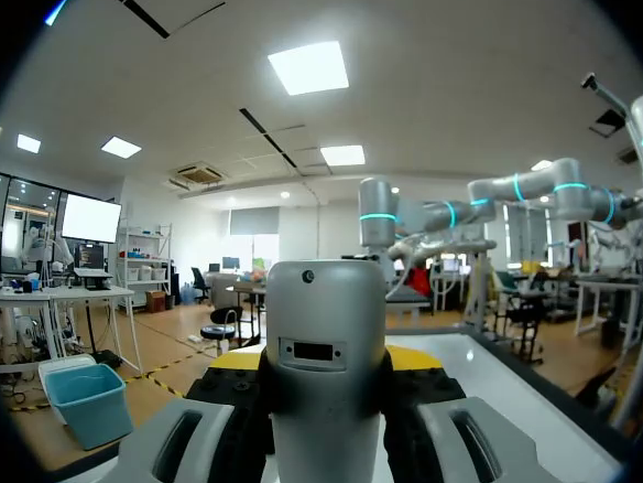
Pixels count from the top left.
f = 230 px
Point (240, 238) vs point (305, 151), which is nearer the lens? Tell me briefly.
Point (305, 151).

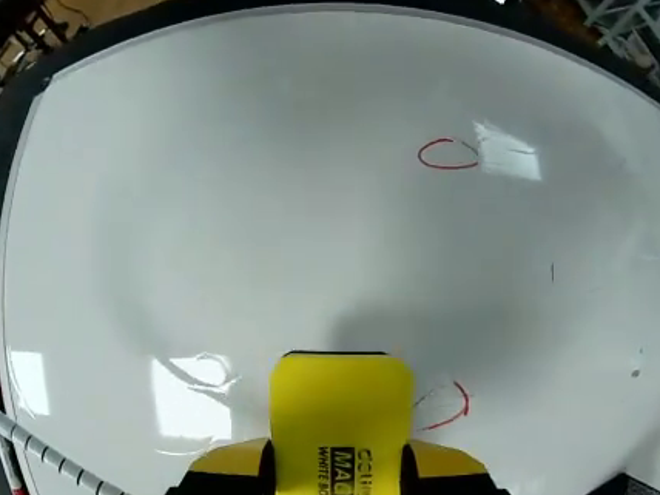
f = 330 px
The yellow eraser at (343, 441) vs point (116, 266), which is nearer the lens? Tell me briefly.
The yellow eraser at (343, 441).

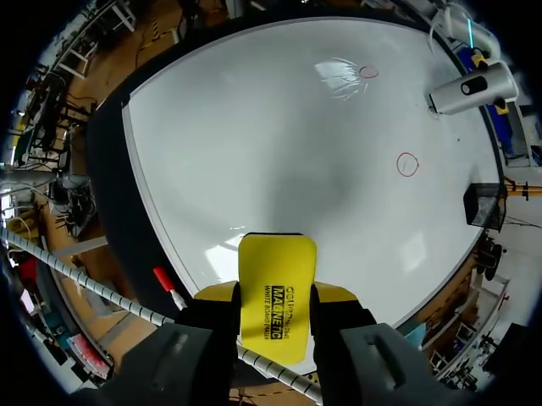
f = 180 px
The yellow eraser at (276, 291) vs point (395, 169), which is nearer the lens? Tell me briefly.
The yellow eraser at (276, 291).

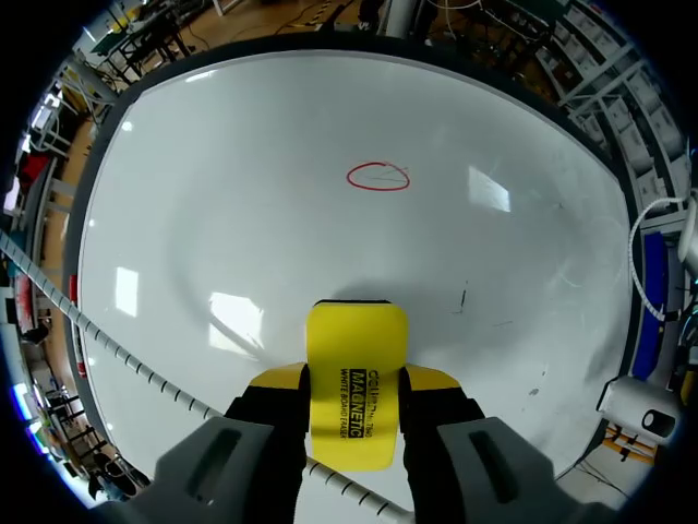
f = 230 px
Point (218, 335) vs the yellow eraser at (357, 377), which is nearer the lens? Tell me briefly.
The yellow eraser at (357, 377).

